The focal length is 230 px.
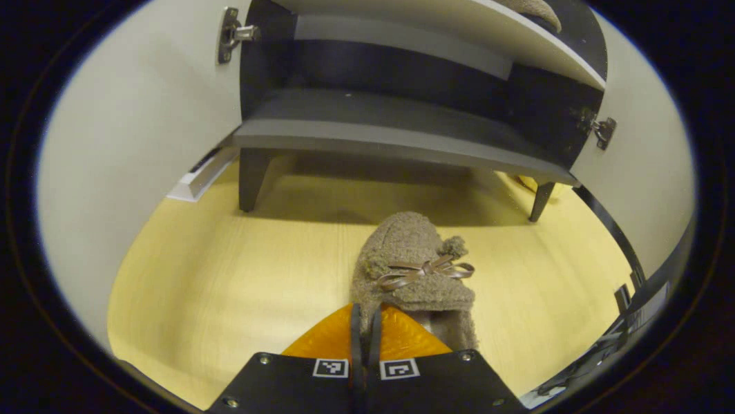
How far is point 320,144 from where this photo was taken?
0.544 ft

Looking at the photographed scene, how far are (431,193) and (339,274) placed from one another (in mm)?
189

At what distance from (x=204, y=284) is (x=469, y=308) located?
0.727 ft

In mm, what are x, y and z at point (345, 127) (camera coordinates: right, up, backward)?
(-19, 80, -183)

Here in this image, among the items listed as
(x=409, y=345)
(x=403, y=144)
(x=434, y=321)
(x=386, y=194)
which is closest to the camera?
(x=409, y=345)

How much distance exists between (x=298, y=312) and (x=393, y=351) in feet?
0.36

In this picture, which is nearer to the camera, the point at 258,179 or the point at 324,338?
the point at 324,338

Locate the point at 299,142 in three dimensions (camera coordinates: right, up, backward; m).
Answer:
(-0.054, 0.058, -0.163)

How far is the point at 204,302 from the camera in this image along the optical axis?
0.466 ft

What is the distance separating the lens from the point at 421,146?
178mm

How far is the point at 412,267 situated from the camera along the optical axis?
13.4cm

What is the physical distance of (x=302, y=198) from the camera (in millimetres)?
264

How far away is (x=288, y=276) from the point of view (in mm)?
185

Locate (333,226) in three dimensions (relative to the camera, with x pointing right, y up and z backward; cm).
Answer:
(-3.7, -2.4, -24.0)

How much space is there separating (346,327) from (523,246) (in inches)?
11.11

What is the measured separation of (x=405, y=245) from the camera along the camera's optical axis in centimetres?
15.6

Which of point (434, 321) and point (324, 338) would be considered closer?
point (324, 338)

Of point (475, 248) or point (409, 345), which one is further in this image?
point (475, 248)

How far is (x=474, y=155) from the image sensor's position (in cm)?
18.9

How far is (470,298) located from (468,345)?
0.04 m

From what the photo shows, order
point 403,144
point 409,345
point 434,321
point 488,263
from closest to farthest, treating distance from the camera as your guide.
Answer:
1. point 409,345
2. point 434,321
3. point 403,144
4. point 488,263

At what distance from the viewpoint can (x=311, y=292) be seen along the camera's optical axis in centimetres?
17.8

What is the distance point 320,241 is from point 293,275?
5.1 cm
